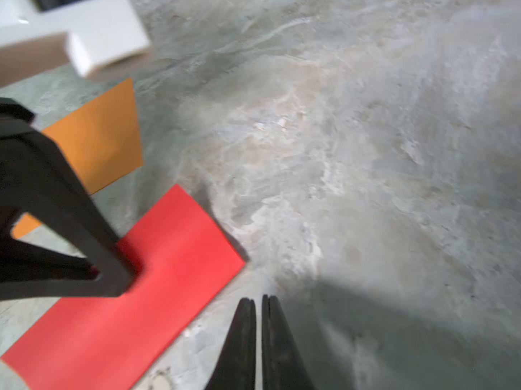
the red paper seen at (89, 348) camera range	11.8 cm.
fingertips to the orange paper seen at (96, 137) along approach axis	13.4 cm.
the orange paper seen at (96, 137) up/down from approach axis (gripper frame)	Up by 2.4 cm.
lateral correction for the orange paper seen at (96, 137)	Left by 13.4 cm.
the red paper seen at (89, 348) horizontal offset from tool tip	Left by 8.1 cm.
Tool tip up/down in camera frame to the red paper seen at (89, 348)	Down.
